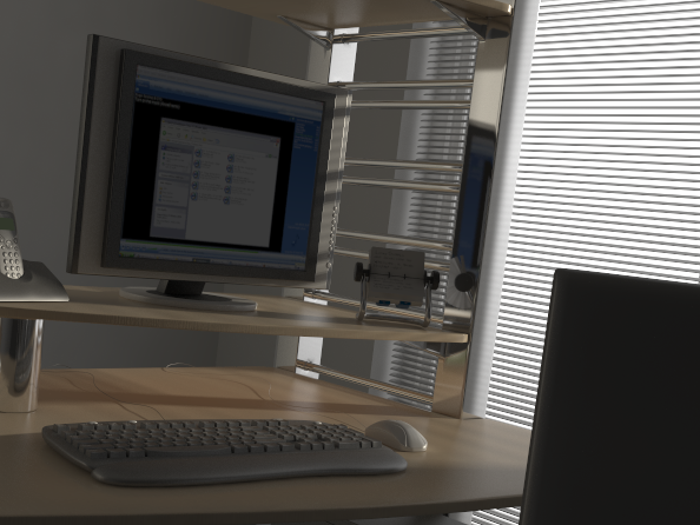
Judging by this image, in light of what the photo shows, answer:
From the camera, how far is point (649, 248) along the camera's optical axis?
268 centimetres

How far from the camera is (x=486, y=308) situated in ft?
6.30

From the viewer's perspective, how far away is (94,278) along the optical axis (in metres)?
3.47

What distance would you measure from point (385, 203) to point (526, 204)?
438 millimetres

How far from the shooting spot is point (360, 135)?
3374 millimetres

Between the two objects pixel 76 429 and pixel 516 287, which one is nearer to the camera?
pixel 76 429

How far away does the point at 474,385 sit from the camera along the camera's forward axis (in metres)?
1.92

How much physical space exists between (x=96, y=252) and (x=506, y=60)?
2.60 ft

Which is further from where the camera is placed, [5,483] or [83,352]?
[83,352]

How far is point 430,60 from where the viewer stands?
3.31 meters

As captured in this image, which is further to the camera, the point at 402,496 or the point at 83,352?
the point at 83,352

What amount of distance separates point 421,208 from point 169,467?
2.20 meters

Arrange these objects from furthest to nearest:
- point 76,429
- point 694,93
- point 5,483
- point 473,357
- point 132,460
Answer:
point 694,93, point 473,357, point 76,429, point 132,460, point 5,483

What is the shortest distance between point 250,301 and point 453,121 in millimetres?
1464

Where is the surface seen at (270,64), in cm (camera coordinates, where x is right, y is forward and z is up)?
(-28, 372, 70)

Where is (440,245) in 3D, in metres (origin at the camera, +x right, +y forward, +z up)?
(0.17, 2.00, 0.03)

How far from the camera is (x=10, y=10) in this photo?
10.4 feet

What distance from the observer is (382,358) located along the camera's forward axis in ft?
10.8

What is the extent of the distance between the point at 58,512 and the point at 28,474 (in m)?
0.14

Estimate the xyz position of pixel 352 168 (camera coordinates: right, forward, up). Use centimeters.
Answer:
(1, 339, 30)

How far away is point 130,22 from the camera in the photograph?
347cm

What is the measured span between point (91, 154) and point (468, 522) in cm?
96

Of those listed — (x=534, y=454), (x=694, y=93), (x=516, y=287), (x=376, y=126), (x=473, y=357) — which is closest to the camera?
(x=534, y=454)
